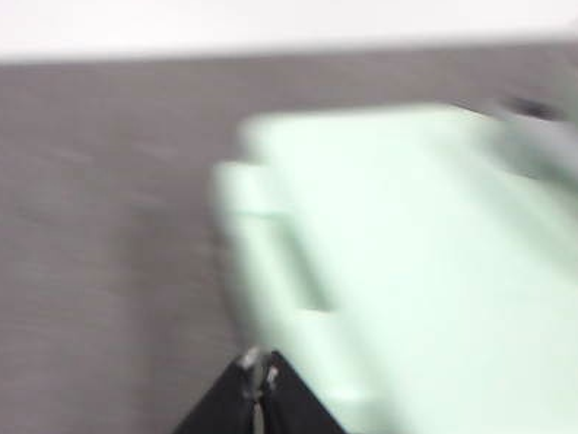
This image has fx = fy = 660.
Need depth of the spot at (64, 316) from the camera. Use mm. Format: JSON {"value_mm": 383}
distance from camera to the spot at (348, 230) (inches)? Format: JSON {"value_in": 13.0}
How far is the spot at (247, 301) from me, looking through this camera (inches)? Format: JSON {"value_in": 14.2}
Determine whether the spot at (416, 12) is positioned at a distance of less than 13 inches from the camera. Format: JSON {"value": false}
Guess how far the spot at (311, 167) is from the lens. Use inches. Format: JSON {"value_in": 14.9}
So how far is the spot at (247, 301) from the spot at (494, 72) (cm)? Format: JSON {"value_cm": 46.7}
